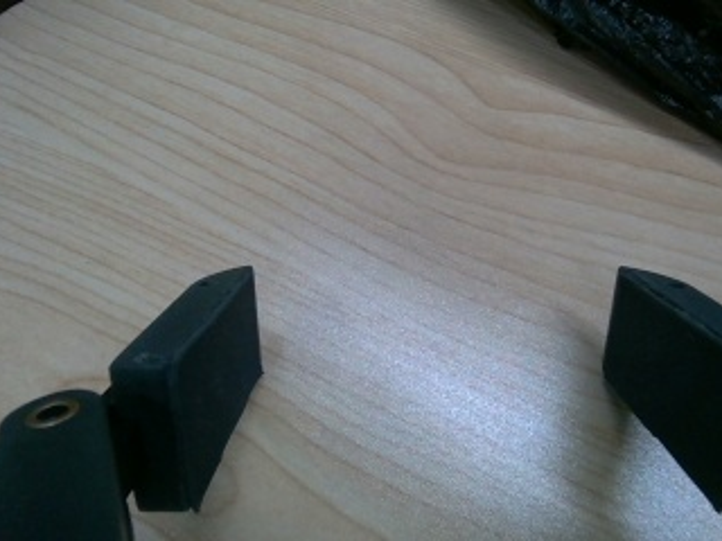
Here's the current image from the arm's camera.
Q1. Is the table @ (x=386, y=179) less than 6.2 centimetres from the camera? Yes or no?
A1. no

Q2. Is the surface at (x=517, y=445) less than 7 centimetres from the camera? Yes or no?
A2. no

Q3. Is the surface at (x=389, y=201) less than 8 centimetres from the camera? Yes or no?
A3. no

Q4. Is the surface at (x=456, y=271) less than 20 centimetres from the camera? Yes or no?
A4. yes

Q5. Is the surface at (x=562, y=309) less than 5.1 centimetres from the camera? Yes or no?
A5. no

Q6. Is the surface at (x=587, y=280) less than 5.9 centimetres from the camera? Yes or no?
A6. no

